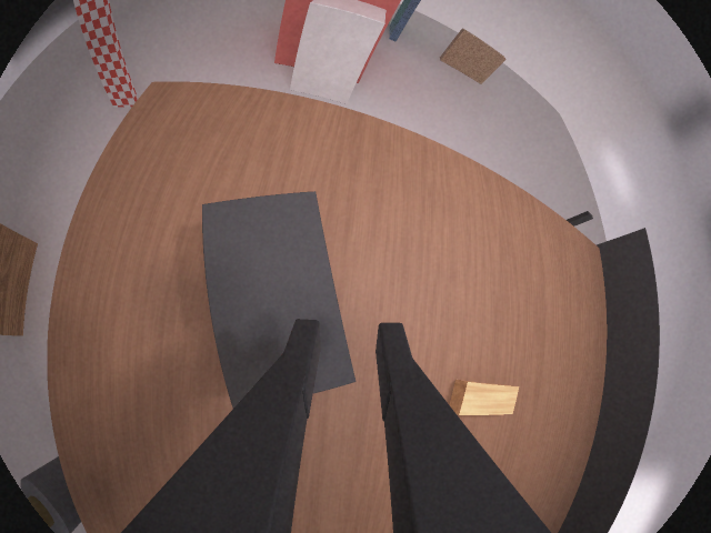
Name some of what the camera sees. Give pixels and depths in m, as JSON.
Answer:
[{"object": "box", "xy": [270, 287], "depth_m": 0.142}, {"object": "block", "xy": [482, 399], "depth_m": 0.208}]

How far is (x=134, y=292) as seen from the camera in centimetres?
14.7

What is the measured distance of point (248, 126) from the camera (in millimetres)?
210

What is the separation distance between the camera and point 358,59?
96.3 centimetres

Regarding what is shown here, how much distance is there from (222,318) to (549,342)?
1.360 ft

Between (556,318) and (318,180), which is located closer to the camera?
(318,180)

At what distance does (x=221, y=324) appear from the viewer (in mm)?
128

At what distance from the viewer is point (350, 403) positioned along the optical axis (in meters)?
0.19

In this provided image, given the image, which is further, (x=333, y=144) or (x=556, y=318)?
(x=556, y=318)

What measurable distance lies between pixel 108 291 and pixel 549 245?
1.898ft

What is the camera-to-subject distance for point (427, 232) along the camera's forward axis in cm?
24.8

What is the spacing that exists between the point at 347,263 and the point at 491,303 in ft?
0.58

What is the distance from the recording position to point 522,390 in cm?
25.2

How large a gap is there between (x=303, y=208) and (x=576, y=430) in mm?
635

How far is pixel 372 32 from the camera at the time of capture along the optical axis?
801mm

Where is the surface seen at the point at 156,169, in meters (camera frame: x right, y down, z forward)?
(-0.188, -0.091, 0.170)

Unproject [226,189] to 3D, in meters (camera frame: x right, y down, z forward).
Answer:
(-0.113, -0.067, 0.191)

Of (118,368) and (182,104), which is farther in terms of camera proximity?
(182,104)
